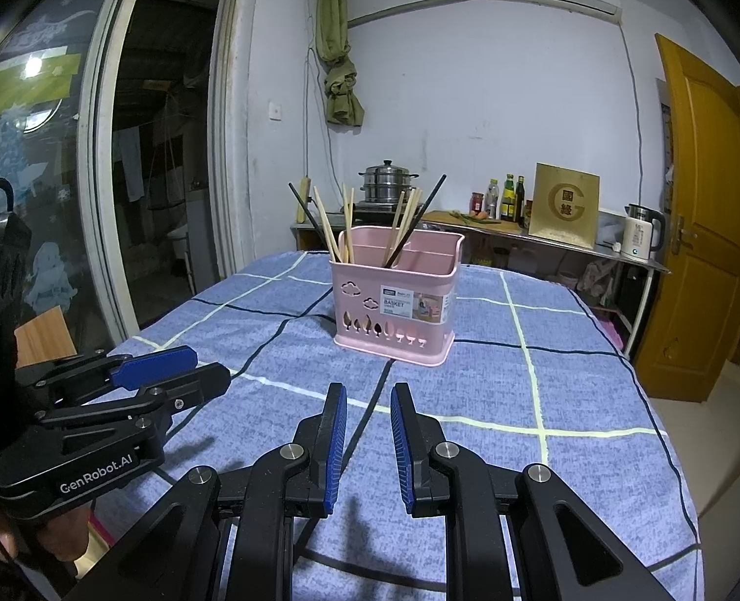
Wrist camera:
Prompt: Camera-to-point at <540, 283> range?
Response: 23.1 inches

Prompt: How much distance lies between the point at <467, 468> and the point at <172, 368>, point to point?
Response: 6.7 inches

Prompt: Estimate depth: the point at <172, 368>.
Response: 6.0 inches

